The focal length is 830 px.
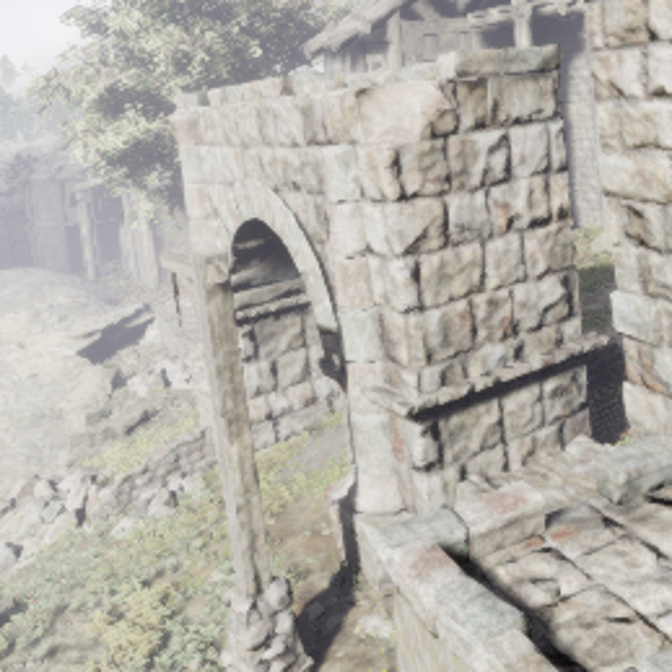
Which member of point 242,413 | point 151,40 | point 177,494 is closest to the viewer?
point 242,413

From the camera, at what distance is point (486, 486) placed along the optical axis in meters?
9.80

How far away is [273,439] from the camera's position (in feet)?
49.1

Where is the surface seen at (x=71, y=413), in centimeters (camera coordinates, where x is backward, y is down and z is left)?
(-2000, 150, 581)

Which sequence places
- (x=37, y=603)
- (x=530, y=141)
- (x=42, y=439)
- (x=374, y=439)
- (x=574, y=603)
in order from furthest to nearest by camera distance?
1. (x=42, y=439)
2. (x=37, y=603)
3. (x=374, y=439)
4. (x=530, y=141)
5. (x=574, y=603)

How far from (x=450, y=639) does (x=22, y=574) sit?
1125 cm

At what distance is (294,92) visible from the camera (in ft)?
35.7

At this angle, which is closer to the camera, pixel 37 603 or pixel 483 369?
pixel 483 369

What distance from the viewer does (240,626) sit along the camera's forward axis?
9.39m

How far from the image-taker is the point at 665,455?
5855mm

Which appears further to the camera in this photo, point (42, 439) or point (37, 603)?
point (42, 439)

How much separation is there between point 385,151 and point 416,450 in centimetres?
339

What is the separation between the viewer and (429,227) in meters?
9.11

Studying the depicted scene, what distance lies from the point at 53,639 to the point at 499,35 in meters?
17.8

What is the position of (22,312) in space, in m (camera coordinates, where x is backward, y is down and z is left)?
(-29.35, -1.10, 10.33)

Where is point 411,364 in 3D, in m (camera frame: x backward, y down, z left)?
(-9.38, 0.24, -0.87)

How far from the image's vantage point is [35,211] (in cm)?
5228

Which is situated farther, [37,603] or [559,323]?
[37,603]

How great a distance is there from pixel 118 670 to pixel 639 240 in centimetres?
886

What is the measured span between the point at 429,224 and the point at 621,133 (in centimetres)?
367

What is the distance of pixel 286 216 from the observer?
1117 centimetres

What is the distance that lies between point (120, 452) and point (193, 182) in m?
5.76

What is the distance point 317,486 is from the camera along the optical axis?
13.3 metres
